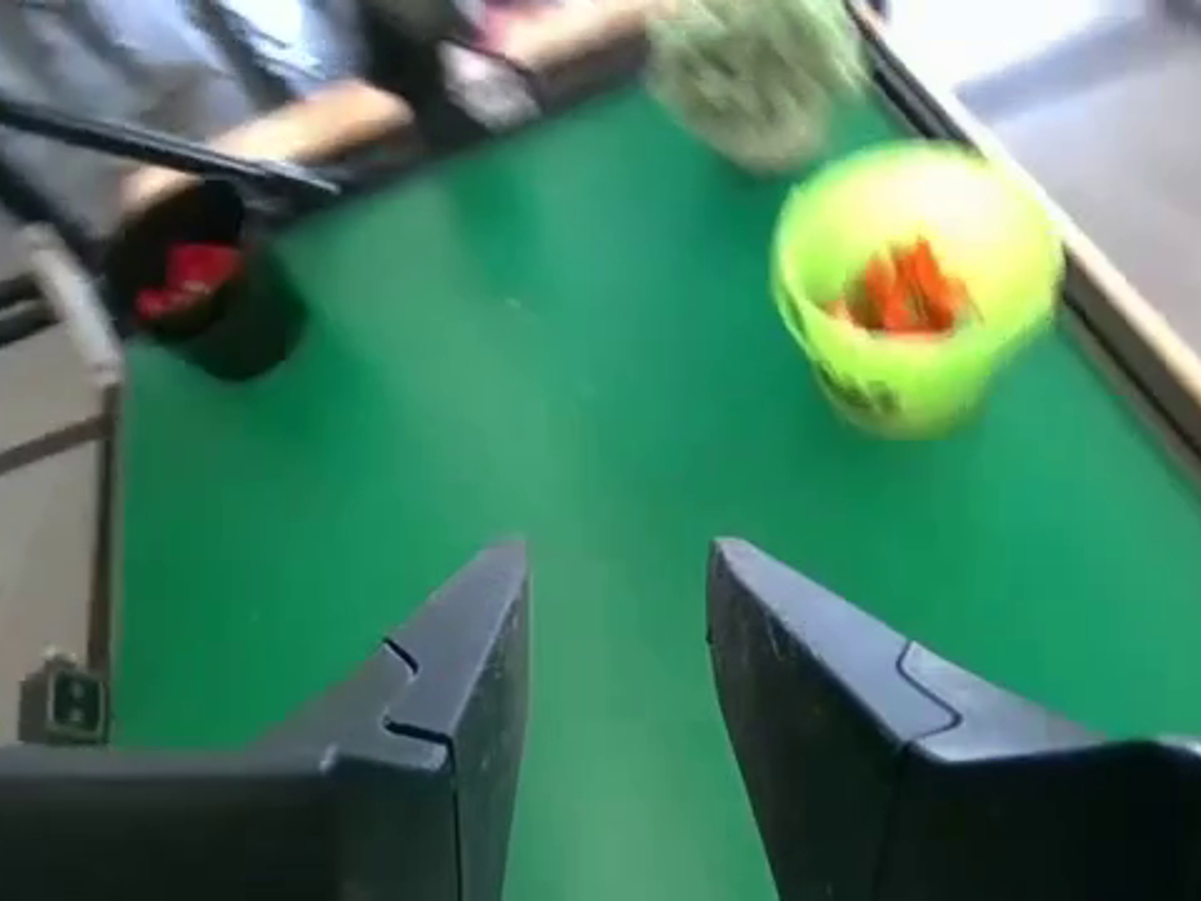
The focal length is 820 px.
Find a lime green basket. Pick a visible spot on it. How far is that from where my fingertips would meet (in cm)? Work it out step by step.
Where the fingertips would meet: at (637, 586), depth ~ 10.9 cm
Lime green basket: at (912, 188), depth ~ 50.7 cm
Forward = object depth - fingertip depth = 50.7 - 10.9 = 39.8 cm
Right of the fingertips ~ 21.1 cm
Down from the fingertips ~ -18.1 cm
Total distance = sqrt(forward**2 + right**2 + down**2) = sqrt(39.8**2 + 21.1**2 + (-18.1)**2) = 48.5 cm
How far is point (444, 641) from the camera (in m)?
0.075
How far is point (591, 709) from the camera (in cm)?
48.9
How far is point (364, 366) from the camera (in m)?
0.675
